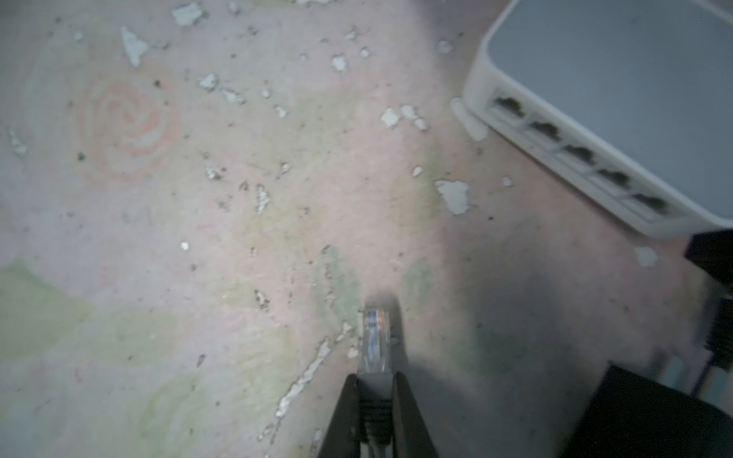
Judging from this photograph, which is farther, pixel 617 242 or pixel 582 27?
pixel 617 242

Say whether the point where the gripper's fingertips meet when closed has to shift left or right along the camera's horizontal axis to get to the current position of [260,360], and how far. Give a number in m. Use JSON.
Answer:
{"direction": "left", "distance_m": 0.043}

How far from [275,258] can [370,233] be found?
4.0 centimetres

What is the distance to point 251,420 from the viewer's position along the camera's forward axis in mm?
99

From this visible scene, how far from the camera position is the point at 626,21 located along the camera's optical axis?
0.09 meters

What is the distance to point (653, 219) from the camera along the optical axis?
96 mm

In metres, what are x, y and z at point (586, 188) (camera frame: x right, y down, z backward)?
(0.087, -0.020, -0.105)

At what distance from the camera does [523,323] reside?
112mm

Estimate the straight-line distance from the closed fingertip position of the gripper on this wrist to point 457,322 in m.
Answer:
0.04

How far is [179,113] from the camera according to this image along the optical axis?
10.3 cm

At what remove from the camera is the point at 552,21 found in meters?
0.09

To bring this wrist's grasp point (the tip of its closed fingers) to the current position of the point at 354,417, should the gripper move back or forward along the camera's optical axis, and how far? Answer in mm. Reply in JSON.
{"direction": "back", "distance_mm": 21}

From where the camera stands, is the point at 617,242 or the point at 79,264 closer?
the point at 79,264

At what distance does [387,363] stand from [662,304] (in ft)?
0.43

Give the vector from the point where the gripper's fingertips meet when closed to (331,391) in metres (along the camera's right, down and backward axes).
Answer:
(-0.015, 0.006, -0.008)

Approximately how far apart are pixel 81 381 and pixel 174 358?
3.3cm

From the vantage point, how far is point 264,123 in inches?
4.18

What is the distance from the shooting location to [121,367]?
96mm

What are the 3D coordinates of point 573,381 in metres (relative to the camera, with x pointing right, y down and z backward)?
(0.087, 0.058, -0.112)

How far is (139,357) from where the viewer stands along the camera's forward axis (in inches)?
3.81

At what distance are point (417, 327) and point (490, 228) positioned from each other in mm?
51

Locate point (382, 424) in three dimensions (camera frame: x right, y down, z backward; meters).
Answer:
(0.003, 0.058, -0.086)

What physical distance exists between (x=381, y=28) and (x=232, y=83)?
68 mm

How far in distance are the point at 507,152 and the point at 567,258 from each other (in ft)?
0.17
